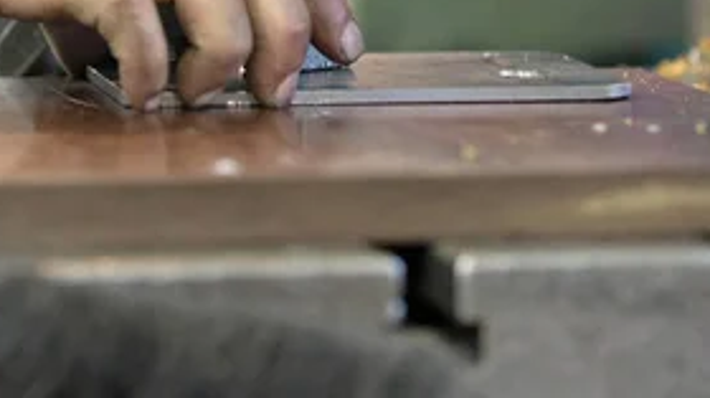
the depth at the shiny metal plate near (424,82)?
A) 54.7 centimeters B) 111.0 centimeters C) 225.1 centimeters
B) 111.0 centimeters
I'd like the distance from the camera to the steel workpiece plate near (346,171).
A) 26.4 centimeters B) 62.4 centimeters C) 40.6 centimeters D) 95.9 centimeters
D) 95.9 centimeters
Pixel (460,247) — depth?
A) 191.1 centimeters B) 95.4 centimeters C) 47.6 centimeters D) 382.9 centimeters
B) 95.4 centimeters
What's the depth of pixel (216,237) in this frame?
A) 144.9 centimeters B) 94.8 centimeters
B) 94.8 centimeters
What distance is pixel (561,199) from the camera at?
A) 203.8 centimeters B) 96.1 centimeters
B) 96.1 centimeters
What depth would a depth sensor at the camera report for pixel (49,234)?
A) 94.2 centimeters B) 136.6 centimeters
A) 94.2 centimeters
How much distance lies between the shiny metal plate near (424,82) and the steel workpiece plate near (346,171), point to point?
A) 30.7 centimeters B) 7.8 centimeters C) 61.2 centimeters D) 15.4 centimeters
D) 15.4 centimeters
